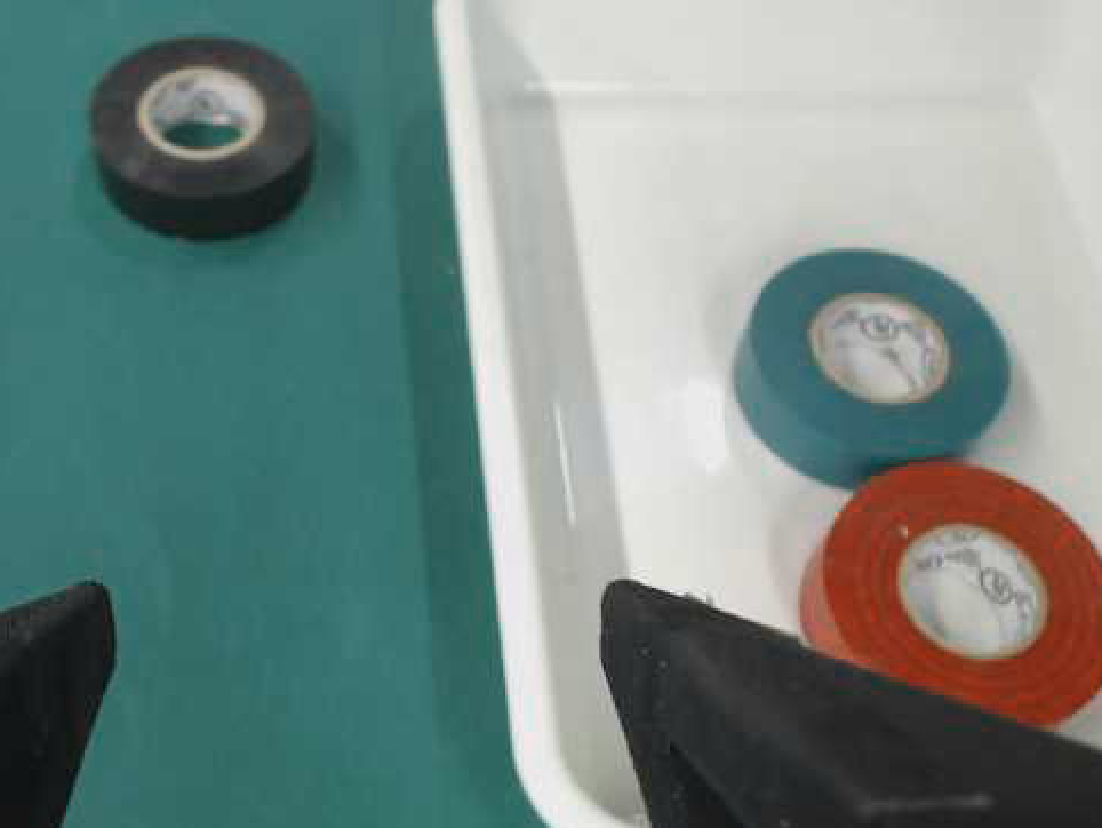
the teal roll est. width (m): 0.074
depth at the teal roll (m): 0.392
